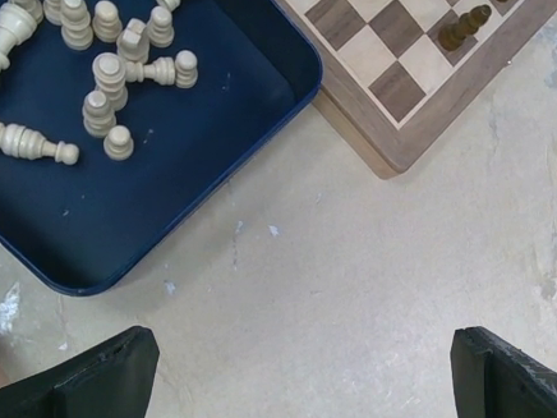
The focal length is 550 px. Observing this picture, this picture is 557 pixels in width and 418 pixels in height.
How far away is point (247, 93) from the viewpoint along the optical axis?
0.354 m

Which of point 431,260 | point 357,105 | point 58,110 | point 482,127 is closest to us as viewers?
point 58,110

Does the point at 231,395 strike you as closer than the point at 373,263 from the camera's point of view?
Yes

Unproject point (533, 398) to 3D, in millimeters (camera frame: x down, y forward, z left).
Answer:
(33, 90, -45)

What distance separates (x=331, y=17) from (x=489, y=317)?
9.15 inches

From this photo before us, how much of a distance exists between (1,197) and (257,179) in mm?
140

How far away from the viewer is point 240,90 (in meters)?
0.353

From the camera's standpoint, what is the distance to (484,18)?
336 mm

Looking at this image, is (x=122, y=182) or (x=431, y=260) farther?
(x=431, y=260)

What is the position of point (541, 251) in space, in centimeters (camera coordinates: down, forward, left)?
(3.2, 39.8, -20.0)

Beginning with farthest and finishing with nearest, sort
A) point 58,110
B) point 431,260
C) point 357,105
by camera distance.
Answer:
point 431,260
point 357,105
point 58,110

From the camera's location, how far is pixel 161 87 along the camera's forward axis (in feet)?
1.119

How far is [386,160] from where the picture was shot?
0.350 m

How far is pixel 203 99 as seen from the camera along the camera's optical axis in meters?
0.346

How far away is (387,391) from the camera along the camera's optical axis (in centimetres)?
35.1

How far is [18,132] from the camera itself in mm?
301

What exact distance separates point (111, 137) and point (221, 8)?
113 millimetres

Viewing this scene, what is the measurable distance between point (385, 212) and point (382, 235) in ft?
0.052

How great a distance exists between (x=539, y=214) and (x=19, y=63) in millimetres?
360

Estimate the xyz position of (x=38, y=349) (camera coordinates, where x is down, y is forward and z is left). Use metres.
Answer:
(0.076, 0.305, 0.128)

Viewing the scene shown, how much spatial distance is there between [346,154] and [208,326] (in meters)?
0.143

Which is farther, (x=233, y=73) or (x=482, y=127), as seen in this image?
(x=482, y=127)

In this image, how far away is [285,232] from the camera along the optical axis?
35.0cm
